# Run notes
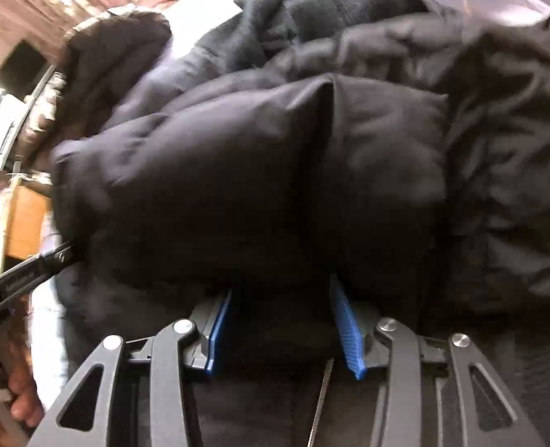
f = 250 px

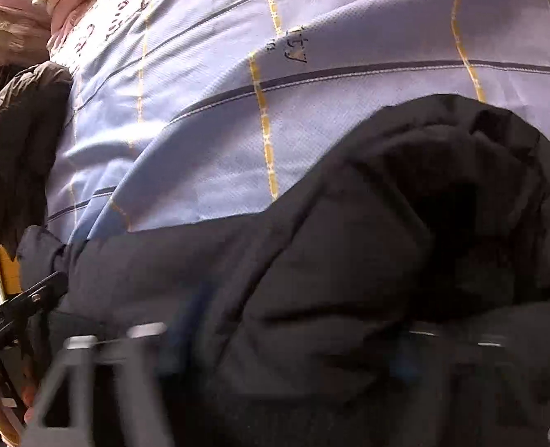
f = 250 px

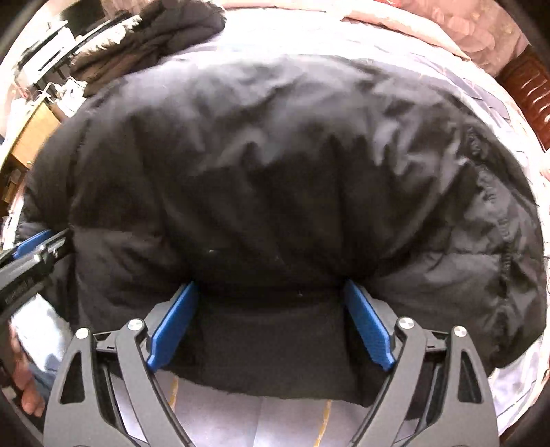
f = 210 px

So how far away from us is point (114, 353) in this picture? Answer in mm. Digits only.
46
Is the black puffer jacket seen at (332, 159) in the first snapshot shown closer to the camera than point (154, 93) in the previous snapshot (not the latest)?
Yes.
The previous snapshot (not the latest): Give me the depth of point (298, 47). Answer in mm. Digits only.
121
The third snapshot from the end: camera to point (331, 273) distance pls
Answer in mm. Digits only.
98
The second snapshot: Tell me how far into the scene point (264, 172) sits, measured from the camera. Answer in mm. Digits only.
136
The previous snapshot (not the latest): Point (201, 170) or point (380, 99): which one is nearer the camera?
point (380, 99)
